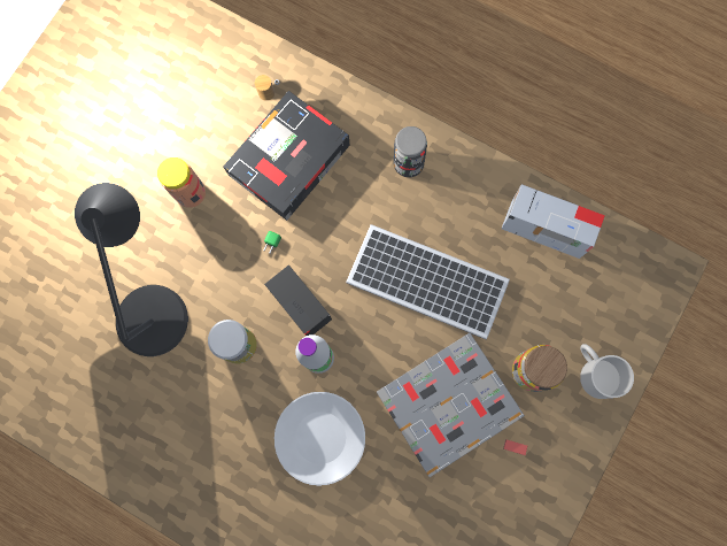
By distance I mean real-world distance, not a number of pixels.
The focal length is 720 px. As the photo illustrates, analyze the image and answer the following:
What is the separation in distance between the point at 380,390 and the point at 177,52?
0.852 m

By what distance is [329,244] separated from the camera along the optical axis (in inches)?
58.19

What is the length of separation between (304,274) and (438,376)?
0.337m

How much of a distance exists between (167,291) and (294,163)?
1.189 ft

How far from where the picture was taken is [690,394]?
2.150 meters

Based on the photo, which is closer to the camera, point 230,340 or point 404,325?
point 230,340

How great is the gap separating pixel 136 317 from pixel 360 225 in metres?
0.486

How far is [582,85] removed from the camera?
2.356 metres

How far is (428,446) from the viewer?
136.8 cm

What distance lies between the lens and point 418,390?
54.70 inches

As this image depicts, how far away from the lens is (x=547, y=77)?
7.760 ft

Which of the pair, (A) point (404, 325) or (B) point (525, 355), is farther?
(A) point (404, 325)

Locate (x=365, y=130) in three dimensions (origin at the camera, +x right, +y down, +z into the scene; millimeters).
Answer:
(5, -301, 1525)

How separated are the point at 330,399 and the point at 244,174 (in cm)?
48.1

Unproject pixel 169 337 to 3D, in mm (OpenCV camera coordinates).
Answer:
(-385, 128, 1430)

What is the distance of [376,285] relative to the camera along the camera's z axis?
1.441 metres

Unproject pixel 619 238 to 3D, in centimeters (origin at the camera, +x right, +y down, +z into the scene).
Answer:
(52.1, -7.0, 146.4)

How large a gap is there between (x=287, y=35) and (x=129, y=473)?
157.8 cm

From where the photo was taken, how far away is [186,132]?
153.5cm

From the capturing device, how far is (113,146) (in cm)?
153.3
